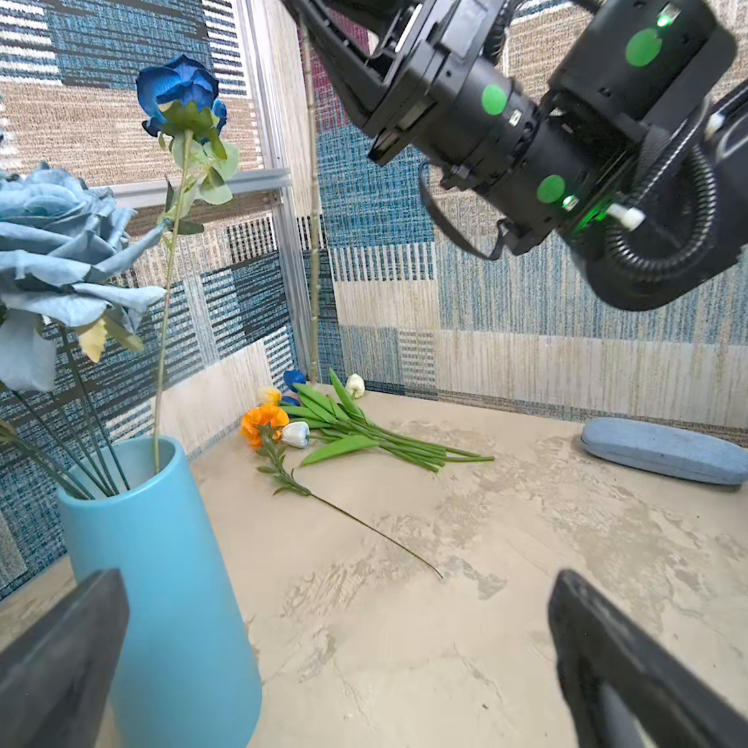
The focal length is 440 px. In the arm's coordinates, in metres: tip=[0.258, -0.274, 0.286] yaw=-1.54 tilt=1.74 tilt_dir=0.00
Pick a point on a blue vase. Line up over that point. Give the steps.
Blue vase: pixel (185, 694)
Spot straight below the gripper: below the image
Gap right in the image ≈ -0.122 m
Gap up in the image ≈ 0.130 m
Image right, in the arm's axes = (cos(yaw), sin(yaw)) = (cos(-1.54), sin(-1.54)) = (0.031, -1.000)
Image up, in the arm's axes = (-sin(yaw), cos(yaw)) = (1.000, 0.031)
Move = gap right · image right + gap up · image up = -0.122 · (0.031, -1.000) + 0.130 · (1.000, 0.031) = (0.126, 0.126) m
Target = tip + move = (0.258, -0.274) + (0.126, 0.126) = (0.384, -0.148) m
Length of the move = √(0.126² + 0.126²) = 0.178 m
Lined up already (within 0.02 m)? 0.178 ≥ 0.02, so no
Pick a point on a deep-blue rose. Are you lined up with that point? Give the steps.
Deep-blue rose: pixel (181, 81)
Spot straight below the gripper: below the image
Gap right in the image ≈ -0.089 m
Gap up in the image ≈ 0.321 m
Image right, in the arm's axes = (cos(yaw), sin(yaw)) = (cos(-1.54), sin(-1.54)) = (0.031, -1.000)
Image up, in the arm's axes = (-sin(yaw), cos(yaw)) = (1.000, 0.031)
Move = gap right · image right + gap up · image up = -0.089 · (0.031, -1.000) + 0.321 · (1.000, 0.031) = (0.318, 0.099) m
Target = tip + move = (0.258, -0.274) + (0.318, 0.099) = (0.576, -0.175) m
Length of the move = √(0.318² + 0.099²) = 0.333 m
Lined up (within 0.02 m)? 0.333 ≥ 0.02, so no
